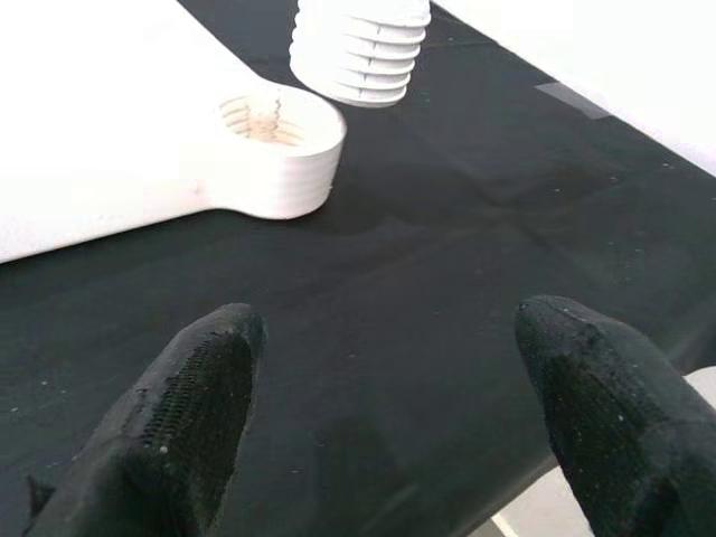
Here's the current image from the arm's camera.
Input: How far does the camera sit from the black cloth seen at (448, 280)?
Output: About 29.7 cm
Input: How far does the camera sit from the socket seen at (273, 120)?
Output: About 29.3 cm
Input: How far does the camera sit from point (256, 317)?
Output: About 9.7 cm
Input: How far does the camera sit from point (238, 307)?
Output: About 9.5 cm
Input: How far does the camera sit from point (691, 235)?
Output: About 40.1 cm
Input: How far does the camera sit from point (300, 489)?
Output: About 19.3 cm
